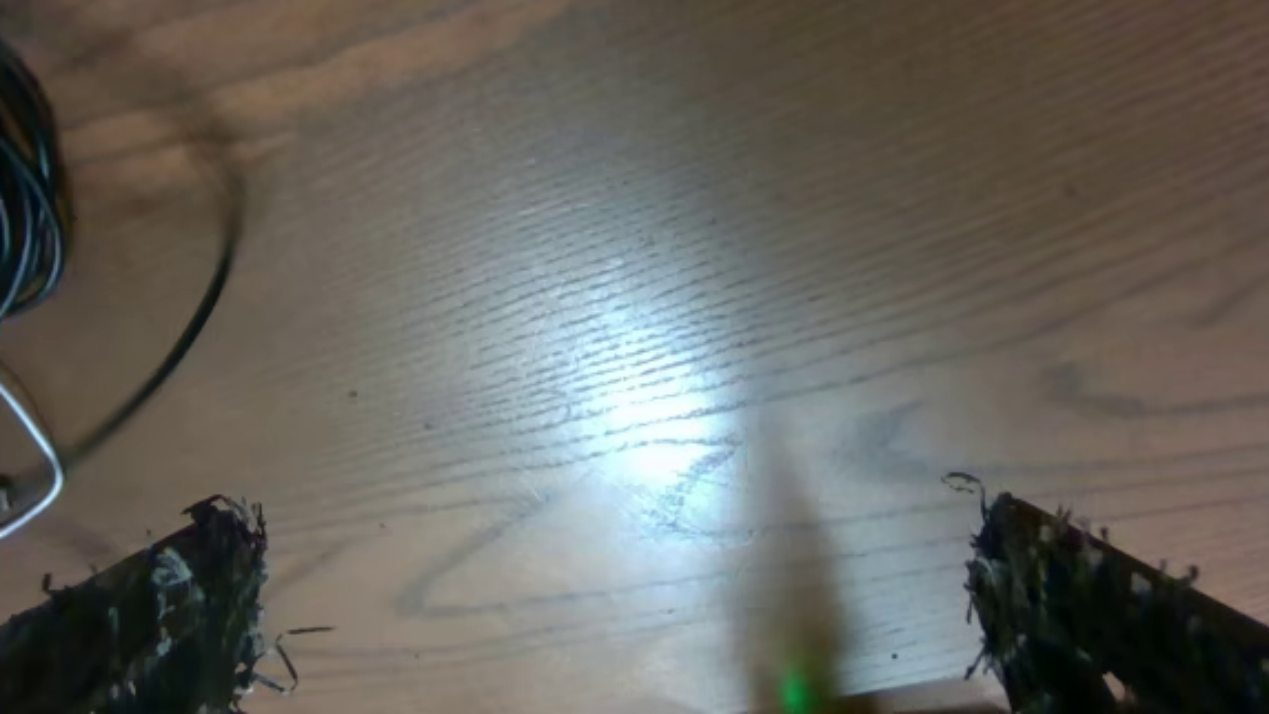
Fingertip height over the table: 0.18 meters
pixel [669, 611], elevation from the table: 0.00 meters
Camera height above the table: 0.25 meters
